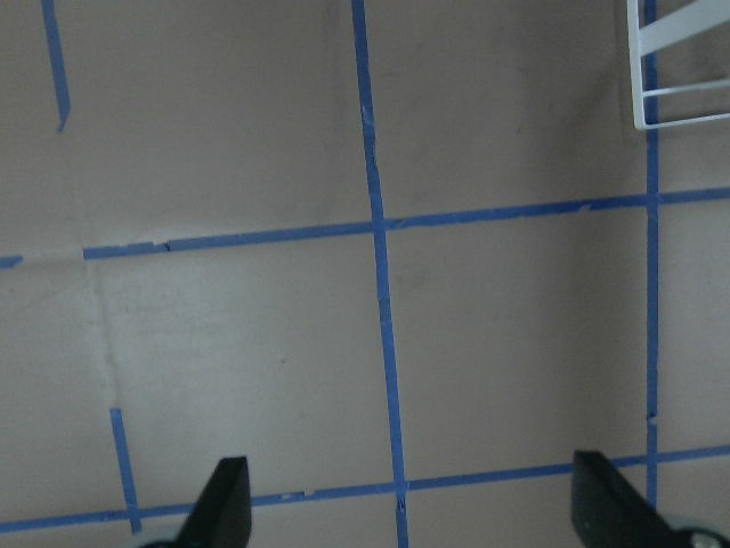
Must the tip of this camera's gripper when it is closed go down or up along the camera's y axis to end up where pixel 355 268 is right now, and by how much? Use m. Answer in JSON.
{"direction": "up", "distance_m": 0.062}

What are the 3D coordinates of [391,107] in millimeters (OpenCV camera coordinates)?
(20, -138, 440)

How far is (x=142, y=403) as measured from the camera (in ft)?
1.550

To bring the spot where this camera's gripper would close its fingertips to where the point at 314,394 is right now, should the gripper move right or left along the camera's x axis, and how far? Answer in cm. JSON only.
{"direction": "left", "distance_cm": 6.0}

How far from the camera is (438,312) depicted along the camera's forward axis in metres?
0.469

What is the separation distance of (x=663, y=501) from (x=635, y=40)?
1.378 feet

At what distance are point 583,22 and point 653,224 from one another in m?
0.181

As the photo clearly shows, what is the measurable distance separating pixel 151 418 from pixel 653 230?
1.558 ft

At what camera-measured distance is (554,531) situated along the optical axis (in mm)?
506

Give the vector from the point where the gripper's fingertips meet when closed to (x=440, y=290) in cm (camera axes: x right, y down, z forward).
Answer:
(5.3, -4.3, 30.6)

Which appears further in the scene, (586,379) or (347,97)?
(586,379)

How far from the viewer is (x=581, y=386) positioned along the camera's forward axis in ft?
1.592

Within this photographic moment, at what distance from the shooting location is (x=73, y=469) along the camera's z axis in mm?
480

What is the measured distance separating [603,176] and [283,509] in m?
0.415

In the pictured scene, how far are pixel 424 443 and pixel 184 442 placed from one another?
219mm

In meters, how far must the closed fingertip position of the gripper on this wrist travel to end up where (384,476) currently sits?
0.356

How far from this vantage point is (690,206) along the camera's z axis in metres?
0.462

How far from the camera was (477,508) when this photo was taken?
1.640ft

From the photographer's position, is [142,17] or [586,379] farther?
[586,379]

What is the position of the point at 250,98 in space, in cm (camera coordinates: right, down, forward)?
(-9.6, -14.4, 43.5)

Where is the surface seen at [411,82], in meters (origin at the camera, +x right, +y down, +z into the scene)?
(0.036, -0.158, 0.438)

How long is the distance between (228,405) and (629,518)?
0.411 metres

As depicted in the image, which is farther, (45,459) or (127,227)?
(45,459)

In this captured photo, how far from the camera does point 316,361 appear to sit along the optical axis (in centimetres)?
47.3

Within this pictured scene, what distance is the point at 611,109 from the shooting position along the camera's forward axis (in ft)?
1.466
